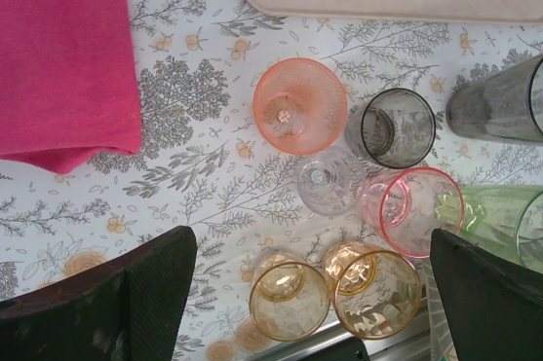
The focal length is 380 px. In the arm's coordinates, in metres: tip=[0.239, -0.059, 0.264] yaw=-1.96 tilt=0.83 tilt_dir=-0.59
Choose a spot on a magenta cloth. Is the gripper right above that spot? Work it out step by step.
Magenta cloth: at (58, 51)
Going straight down, the gripper lands at: (262, 191)
Gap right in the picture ≈ -0.176 m
Gap up in the picture ≈ 0.126 m
Picture right, in the arm's axes = (cos(yaw), sin(yaw)) = (cos(-1.96), sin(-1.96)) = (-0.379, -0.925)
Picture up, in the arm's axes = (-sin(yaw), cos(yaw)) = (0.925, -0.379)
Move = gap right · picture right + gap up · picture up = -0.176 · (-0.379, -0.925) + 0.126 · (0.925, -0.379) = (0.183, 0.115) m
New position = tip + move = (0.239, -0.059) + (0.183, 0.115) = (0.422, 0.056) m
Distance to move = √(0.183² + 0.115²) = 0.216 m
Lined up (within 0.02 m)? 0.216 ≥ 0.02, so no
